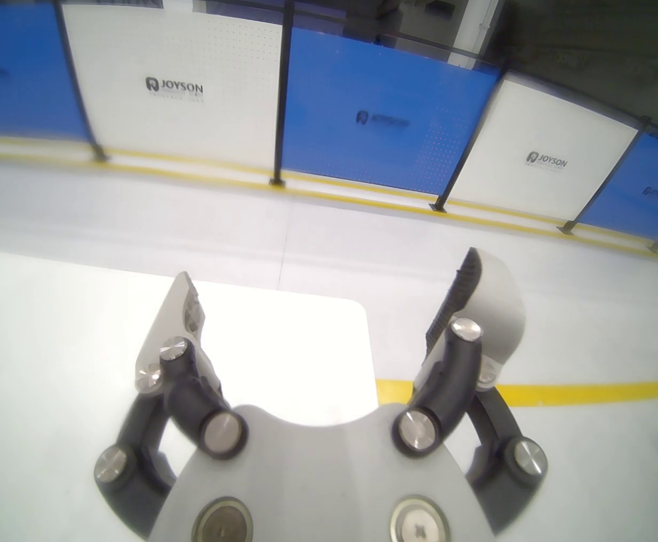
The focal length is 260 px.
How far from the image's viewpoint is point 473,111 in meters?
1.756

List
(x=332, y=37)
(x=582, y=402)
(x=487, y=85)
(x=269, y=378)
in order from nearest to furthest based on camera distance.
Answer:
1. (x=269, y=378)
2. (x=582, y=402)
3. (x=332, y=37)
4. (x=487, y=85)

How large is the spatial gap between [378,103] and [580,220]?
7.733 feet

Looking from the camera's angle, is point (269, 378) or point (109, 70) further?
point (109, 70)

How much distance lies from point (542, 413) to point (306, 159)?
2.095 m

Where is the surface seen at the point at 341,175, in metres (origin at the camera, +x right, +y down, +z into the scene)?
(0.099, -0.797, 2.094)

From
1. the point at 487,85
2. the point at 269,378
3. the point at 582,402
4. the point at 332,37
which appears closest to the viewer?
the point at 269,378

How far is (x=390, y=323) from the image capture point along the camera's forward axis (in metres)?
1.299

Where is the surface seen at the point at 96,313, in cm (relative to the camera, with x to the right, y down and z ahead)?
(-36.9, 6.8, 39.2)

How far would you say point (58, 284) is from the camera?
1.361ft

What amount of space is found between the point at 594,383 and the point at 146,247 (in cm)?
245.9

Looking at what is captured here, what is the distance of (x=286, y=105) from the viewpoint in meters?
1.733

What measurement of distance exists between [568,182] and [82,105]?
13.050ft

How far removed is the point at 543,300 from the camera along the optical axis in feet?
5.227

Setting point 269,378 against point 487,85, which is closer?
point 269,378

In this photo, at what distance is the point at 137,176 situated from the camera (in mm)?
1784

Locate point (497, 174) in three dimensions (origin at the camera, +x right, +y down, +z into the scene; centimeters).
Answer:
(142.9, -82.0, 208.8)

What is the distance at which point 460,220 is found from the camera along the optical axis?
2099mm

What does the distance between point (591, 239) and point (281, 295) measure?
3.165m

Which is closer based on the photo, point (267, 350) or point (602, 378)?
point (267, 350)

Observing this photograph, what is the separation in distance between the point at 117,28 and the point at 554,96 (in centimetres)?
299.4

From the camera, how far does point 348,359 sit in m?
0.417

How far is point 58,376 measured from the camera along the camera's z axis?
12.54 inches
